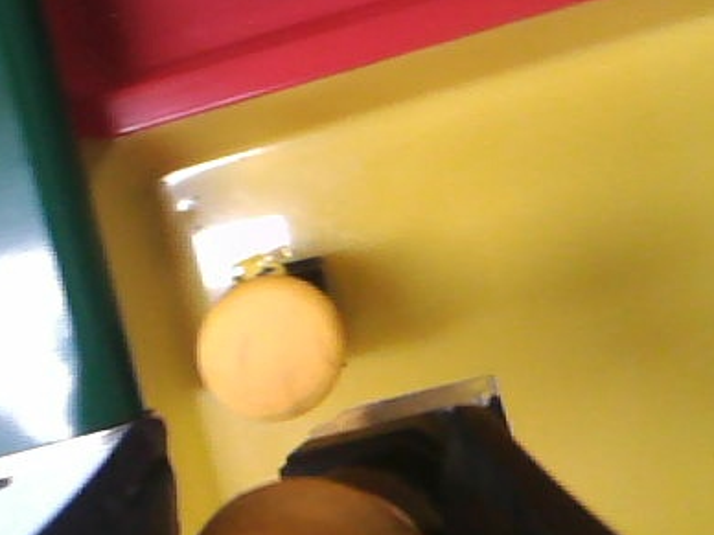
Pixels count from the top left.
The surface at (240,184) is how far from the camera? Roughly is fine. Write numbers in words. Thirty centimetres
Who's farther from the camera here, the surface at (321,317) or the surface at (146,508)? The surface at (321,317)
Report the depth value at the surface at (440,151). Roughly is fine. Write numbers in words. Thirty centimetres
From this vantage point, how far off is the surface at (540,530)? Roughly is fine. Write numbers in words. Eight centimetres
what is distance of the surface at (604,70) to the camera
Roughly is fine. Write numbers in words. Thirty centimetres
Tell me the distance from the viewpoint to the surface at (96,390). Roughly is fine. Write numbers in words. Twenty-four centimetres
